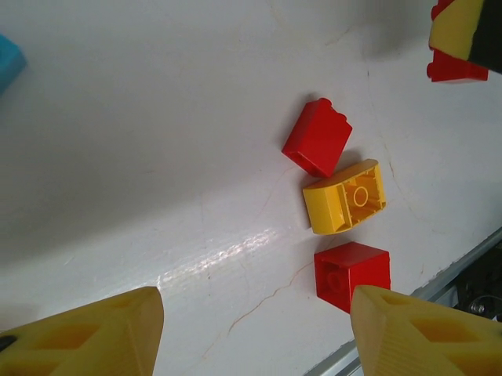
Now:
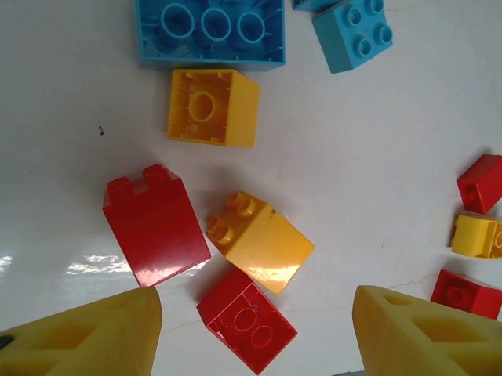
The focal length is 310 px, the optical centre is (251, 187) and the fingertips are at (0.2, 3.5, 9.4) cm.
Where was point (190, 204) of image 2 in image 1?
out of view
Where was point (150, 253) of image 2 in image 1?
out of view
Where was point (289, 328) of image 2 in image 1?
out of view
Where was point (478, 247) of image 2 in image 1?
[336, 219]
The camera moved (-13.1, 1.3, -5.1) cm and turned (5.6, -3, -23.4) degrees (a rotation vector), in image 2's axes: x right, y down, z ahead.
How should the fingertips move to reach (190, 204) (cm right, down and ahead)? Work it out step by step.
In image 1: out of view, so can't triangulate
Depth: about 12.7 cm
Right of the camera = (x - centre x) * depth / focal length = (190 - 251) * 12.7 / 310 = -2.5 cm
Down from the camera = (y - centre y) * depth / focal length = (204 - 187) * 12.7 / 310 = 0.7 cm
From the fingertips = (right, down, depth) - fingertips = (-2.5, 0.7, 12.7) - (0.2, 3.5, 9.4) = (-2.7, -2.8, 3.3) cm
Between the fingers? no
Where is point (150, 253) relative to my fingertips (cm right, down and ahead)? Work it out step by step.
In image 1: out of view, so can't triangulate
Depth: about 12.3 cm
Right of the camera = (x - centre x) * depth / focal length = (150 - 251) * 12.3 / 310 = -4.0 cm
Down from the camera = (y - centre y) * depth / focal length = (253 - 187) * 12.3 / 310 = 2.6 cm
From the fingertips = (right, down, depth) - fingertips = (-4.0, 2.6, 12.3) - (0.2, 3.5, 9.4) = (-4.2, -0.9, 2.9) cm
Between the fingers? no
